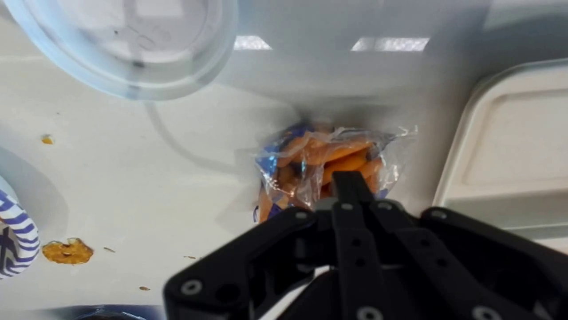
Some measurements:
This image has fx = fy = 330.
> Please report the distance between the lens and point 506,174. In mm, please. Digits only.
236
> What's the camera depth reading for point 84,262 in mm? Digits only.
300
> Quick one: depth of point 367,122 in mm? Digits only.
203
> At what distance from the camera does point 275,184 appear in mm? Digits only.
190
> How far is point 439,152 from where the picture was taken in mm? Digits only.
223
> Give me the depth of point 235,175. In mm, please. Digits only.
232
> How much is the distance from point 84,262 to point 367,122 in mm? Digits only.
281
